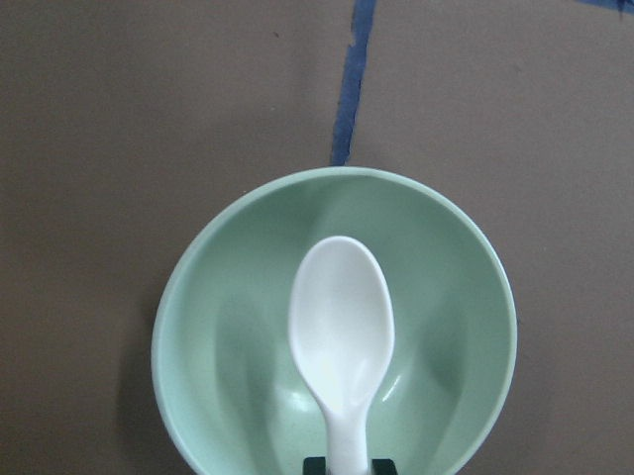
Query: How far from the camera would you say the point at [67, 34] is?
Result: 19.7 centimeters
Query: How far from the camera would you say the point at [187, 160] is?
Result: 20.9 centimeters
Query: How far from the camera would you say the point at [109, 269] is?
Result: 21.0 centimeters
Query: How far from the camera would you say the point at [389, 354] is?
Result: 15.7 centimeters
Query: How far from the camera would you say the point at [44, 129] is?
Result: 20.0 centimeters
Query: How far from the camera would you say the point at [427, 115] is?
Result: 22.1 centimeters
